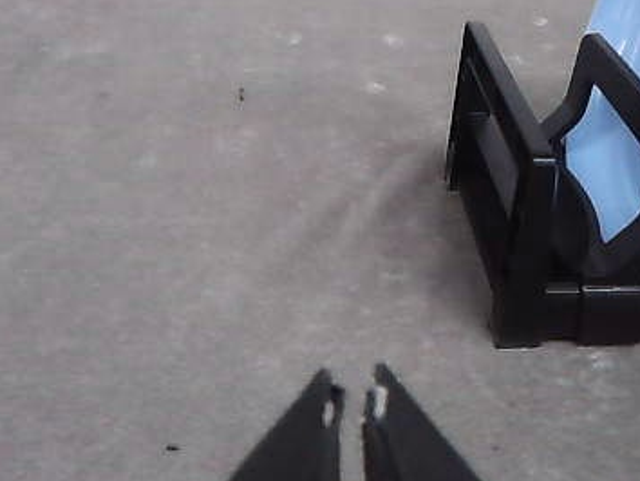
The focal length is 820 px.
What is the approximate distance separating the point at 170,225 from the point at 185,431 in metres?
0.12

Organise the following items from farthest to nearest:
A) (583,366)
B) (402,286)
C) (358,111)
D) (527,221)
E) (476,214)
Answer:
(358,111) → (476,214) → (402,286) → (583,366) → (527,221)

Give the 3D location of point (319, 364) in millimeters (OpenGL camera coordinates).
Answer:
(0, -44, -293)

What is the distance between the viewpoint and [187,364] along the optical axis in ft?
0.96

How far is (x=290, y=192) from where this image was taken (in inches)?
15.14

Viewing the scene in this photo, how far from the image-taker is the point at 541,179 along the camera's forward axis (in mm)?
261

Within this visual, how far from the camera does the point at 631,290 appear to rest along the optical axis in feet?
0.96

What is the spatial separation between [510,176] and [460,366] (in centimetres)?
7.2

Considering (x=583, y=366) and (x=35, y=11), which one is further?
(x=35, y=11)

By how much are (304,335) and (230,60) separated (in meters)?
0.26

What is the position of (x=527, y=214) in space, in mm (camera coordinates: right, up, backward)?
(69, 9, -270)

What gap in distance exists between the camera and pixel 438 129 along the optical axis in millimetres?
440

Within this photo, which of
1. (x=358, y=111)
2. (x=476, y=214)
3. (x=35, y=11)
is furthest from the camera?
(x=35, y=11)

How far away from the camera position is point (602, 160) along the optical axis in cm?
35.3

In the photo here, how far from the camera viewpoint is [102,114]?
444 millimetres

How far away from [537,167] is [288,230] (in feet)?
0.43

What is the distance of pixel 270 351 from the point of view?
0.977 ft

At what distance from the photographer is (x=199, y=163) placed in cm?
40.5

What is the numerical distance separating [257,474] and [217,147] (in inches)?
13.22

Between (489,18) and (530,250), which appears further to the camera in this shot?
(489,18)

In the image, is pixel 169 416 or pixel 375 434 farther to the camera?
pixel 169 416

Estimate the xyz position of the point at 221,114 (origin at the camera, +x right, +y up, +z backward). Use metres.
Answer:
(-0.054, 0.069, -0.449)

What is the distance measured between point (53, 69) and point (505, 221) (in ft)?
1.02
